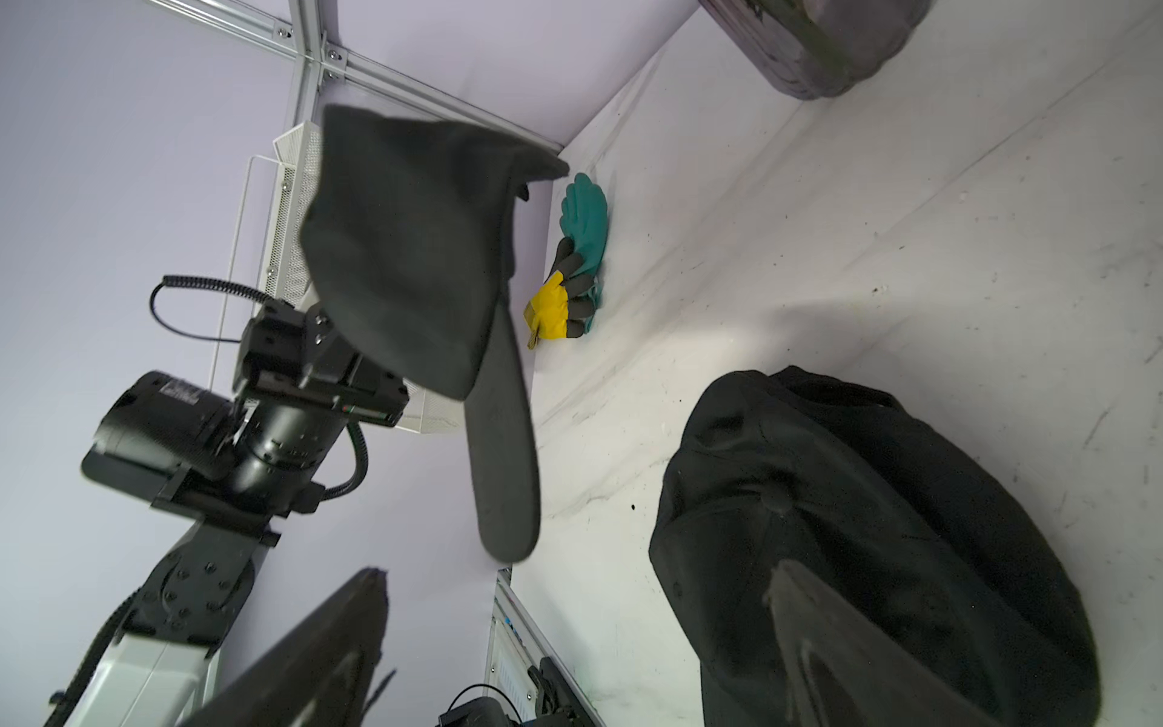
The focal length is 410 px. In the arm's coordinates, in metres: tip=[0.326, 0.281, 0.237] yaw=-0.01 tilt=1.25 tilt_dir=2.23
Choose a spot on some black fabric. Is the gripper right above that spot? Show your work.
Black fabric: at (805, 473)
Spot straight below the gripper: (911, 567)
Gap right in the picture ≈ -0.032 m
Gap up in the picture ≈ 0.038 m
Picture right, in the arm's axes = (cos(yaw), sin(yaw)) = (cos(-0.01), sin(-0.01)) = (1.000, -0.010)
Picture up, in the arm's axes = (-sin(yaw), cos(yaw)) = (0.010, 1.000)
Move = gap right × picture right + gap up × picture up = -0.032 × (1.000, -0.010) + 0.038 × (0.010, 1.000) = (-0.032, 0.038) m
Goal = tip + move = (0.326, 0.281) + (-0.032, 0.038) = (0.294, 0.319) m
Distance to move = √((-0.032)² + 0.038²) = 0.050 m
Lined up (within 0.02 m)? 0.050 ≥ 0.02, so no
